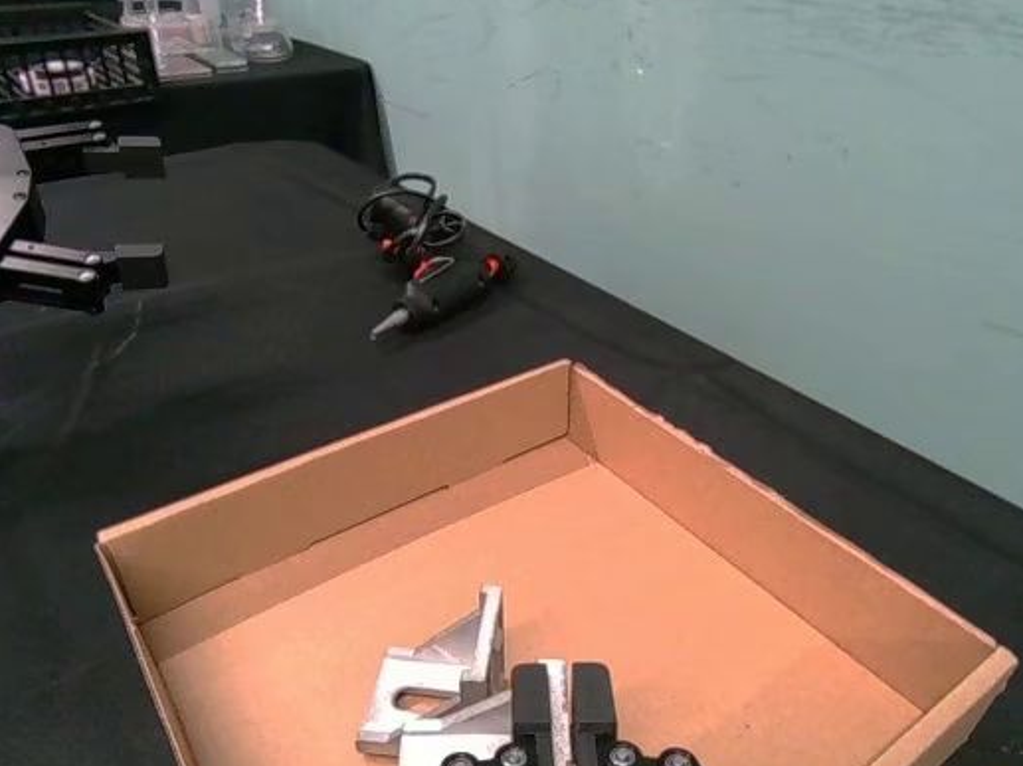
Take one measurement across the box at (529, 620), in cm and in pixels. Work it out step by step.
True span ≈ 27.1 cm
Opposite edges: (128, 624), (957, 617)
Span in pixels = √((957 - 128)² + (624 - 617)²) = 829 px
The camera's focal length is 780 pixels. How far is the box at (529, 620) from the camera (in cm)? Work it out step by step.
Distance from the camera = focal length × true span / span in pixels = 780 × 27.1 / 829 = 25.5 cm
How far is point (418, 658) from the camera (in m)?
0.25
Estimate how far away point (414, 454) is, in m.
0.32
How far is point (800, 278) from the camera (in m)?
0.71
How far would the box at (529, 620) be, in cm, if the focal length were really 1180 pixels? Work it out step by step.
Distance from the camera = focal length × true span / span in pixels = 1180 × 27.1 / 829 = 38.6 cm
